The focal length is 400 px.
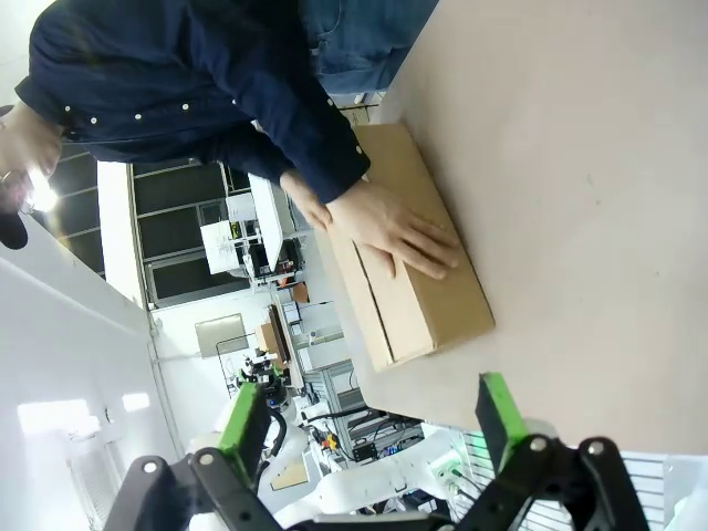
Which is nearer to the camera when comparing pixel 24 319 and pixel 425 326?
pixel 425 326

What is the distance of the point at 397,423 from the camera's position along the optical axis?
240.5 cm

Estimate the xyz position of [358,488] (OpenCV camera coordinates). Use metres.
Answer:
(0.009, 0.501, 0.846)

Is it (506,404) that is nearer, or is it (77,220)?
(506,404)

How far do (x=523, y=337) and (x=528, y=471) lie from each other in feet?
1.350

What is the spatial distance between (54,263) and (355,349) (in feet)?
8.637

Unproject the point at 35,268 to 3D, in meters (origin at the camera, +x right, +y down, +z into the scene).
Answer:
(-2.221, -0.038, 2.170)

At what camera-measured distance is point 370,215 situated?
1.612 ft

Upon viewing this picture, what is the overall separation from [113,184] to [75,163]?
637mm

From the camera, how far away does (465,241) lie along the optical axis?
543 millimetres

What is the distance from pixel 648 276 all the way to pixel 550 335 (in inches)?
6.12

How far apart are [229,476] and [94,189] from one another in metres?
5.221

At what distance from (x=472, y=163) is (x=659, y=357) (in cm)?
32.3

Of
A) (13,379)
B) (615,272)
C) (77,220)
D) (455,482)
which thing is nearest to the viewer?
(615,272)

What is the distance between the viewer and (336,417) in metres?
2.203

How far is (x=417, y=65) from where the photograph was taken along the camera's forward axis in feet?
1.764

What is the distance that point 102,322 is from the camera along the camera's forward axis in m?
3.065

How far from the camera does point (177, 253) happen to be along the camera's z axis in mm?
4615

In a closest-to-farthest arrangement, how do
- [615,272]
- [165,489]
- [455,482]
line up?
1. [165,489]
2. [615,272]
3. [455,482]

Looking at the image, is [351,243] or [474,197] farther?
[351,243]

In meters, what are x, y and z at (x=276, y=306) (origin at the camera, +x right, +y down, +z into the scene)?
(-0.495, 0.209, 2.479)

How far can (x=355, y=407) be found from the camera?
2275 mm

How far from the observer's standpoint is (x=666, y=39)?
20.6 centimetres
